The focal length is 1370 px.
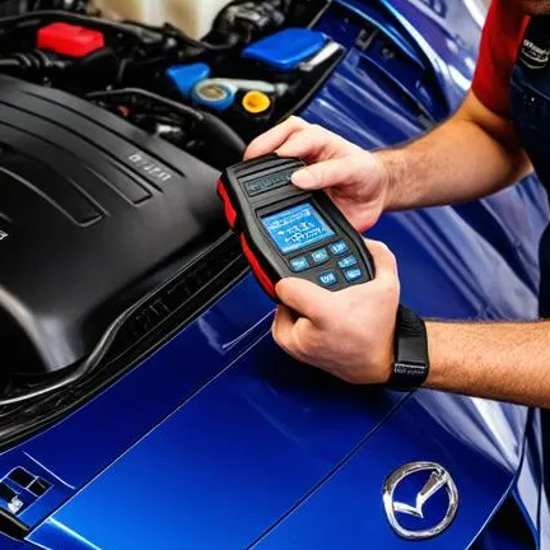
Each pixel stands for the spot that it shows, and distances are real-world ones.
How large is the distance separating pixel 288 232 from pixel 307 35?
0.79 m

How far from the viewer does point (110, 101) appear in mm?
1974

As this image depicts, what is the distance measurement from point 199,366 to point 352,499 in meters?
0.22

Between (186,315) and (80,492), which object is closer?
(80,492)

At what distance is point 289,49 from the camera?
2.10 metres

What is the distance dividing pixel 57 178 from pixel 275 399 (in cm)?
40

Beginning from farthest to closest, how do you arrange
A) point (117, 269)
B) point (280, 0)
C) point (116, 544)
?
1. point (280, 0)
2. point (117, 269)
3. point (116, 544)

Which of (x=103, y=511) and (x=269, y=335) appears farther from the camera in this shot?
(x=269, y=335)

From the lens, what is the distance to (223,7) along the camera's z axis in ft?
7.33

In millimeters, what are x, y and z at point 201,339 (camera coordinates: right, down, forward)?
(-83, 72, 1555)

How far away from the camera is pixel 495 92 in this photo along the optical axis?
174 centimetres

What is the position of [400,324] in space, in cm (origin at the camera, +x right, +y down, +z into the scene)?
(13, 5, 141)

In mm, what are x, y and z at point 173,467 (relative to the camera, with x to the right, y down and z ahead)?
(-103, 195, 1402)

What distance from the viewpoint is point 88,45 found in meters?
2.07

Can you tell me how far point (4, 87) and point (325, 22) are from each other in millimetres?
601

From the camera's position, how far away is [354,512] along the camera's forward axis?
1.44m

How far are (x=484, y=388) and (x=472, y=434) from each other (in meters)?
0.20

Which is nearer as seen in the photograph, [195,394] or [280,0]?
[195,394]

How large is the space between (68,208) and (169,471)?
39 centimetres

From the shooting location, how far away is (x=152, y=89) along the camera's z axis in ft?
6.77

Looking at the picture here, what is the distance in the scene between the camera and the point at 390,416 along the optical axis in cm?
154

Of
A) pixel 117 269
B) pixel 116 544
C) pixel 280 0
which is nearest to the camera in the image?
pixel 116 544

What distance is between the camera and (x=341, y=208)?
63.8 inches
